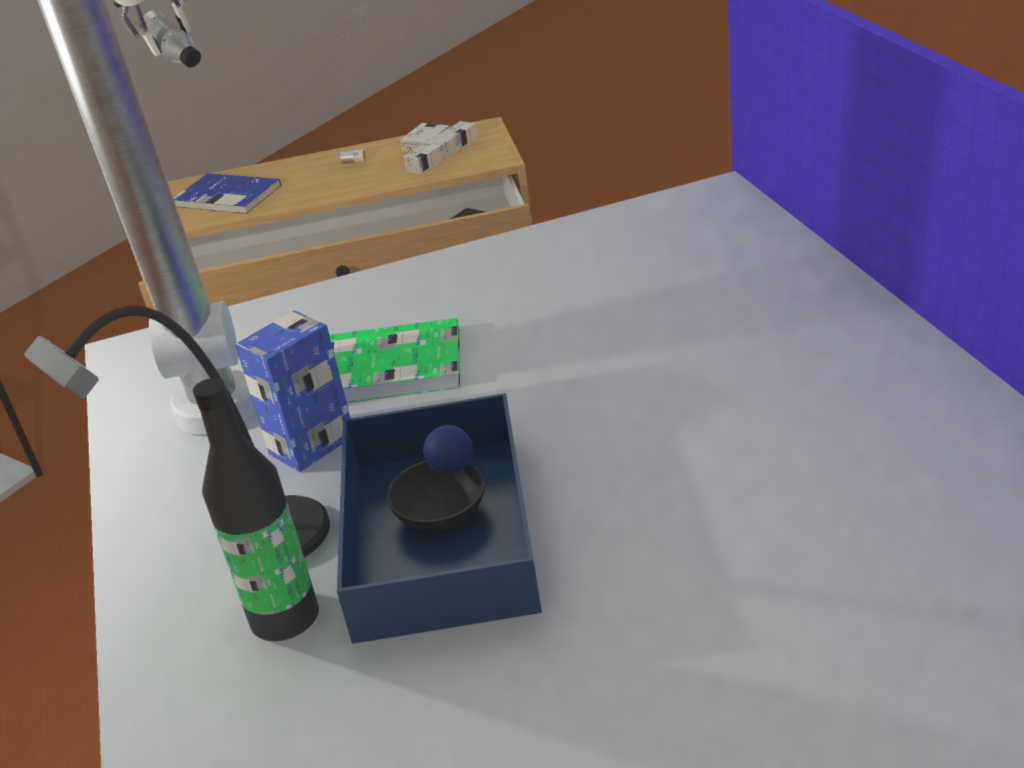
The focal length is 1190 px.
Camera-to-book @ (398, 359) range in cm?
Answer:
163
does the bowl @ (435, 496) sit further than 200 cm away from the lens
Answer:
no
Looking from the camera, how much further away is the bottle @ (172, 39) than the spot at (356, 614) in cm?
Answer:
60
